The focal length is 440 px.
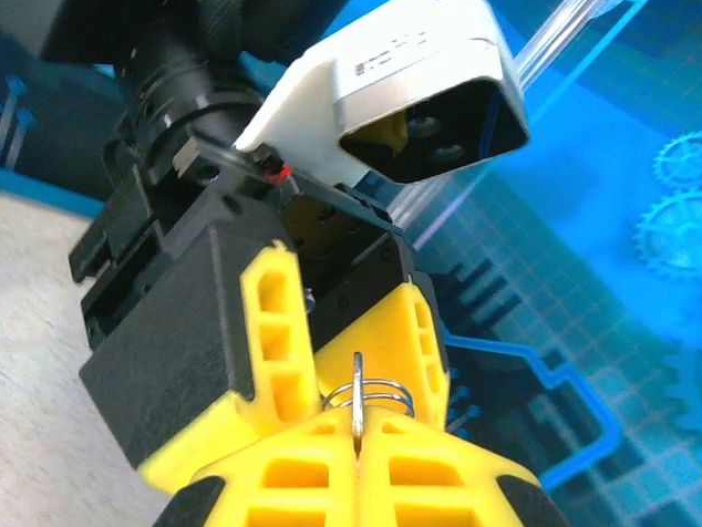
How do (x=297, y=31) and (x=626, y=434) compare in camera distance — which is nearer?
(x=297, y=31)

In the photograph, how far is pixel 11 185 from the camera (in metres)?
0.619

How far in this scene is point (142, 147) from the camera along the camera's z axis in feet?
0.500

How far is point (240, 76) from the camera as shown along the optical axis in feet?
0.558

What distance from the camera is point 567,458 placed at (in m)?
0.577

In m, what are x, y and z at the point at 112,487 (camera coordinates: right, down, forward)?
(-0.230, 0.216, 0.412)

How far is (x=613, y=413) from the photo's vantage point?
55.3 centimetres

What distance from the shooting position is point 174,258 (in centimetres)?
10.2

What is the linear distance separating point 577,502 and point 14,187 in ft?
2.908

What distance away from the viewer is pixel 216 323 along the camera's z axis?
0.085 m

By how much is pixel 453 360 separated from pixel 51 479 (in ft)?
1.902

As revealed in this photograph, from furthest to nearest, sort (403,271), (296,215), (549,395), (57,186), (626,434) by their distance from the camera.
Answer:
(57,186)
(549,395)
(626,434)
(403,271)
(296,215)

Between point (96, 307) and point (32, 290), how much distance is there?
49.7 cm

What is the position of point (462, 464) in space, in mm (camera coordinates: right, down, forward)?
(17, 31, 66)

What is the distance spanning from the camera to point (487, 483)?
2.37 inches

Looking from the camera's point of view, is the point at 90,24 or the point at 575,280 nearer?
the point at 90,24

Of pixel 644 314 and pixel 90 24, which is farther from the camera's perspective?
pixel 644 314

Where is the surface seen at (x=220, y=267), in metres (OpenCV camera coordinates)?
(-0.027, 0.001, 0.089)

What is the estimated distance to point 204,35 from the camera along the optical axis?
0.529 ft

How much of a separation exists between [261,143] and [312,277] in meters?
0.055

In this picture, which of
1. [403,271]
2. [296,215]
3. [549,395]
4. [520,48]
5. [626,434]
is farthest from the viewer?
[520,48]

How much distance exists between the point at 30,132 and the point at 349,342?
67.4 centimetres

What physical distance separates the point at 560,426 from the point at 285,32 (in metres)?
0.621
